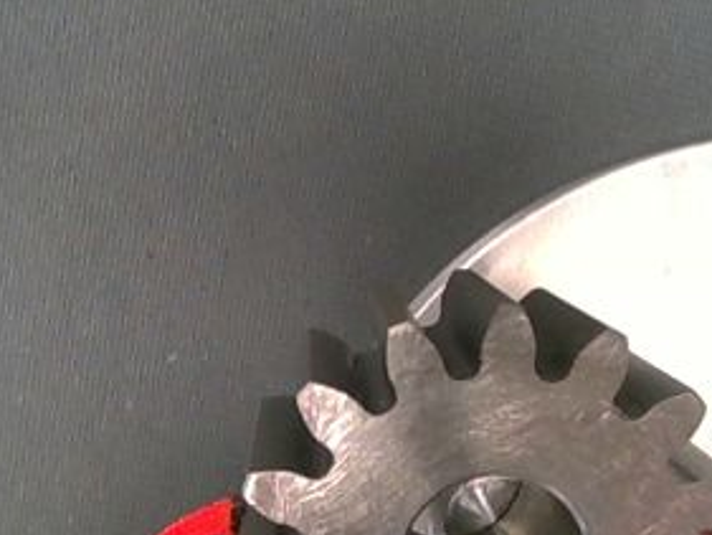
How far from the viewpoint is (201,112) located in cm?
12.7

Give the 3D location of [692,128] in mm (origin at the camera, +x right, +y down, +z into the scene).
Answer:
(45, -19, 132)

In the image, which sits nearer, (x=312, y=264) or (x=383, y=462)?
(x=383, y=462)

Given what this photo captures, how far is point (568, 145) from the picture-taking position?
131 mm

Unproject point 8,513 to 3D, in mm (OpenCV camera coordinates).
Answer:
(-46, 33, 130)

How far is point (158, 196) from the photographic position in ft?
0.42

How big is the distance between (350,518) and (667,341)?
2.53 inches

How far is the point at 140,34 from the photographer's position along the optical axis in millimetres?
126

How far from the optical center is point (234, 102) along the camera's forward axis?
0.418 feet

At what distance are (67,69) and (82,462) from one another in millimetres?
51

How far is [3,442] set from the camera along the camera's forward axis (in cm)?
12.9

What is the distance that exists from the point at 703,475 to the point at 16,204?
0.294 ft

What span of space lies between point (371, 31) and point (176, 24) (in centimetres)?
2.5

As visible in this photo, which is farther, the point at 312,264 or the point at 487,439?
the point at 312,264

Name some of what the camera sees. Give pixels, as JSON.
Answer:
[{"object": "carrier pin", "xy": [470, 510]}]

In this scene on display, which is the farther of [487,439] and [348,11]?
[348,11]

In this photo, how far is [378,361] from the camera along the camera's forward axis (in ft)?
0.27

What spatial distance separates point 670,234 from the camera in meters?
0.12
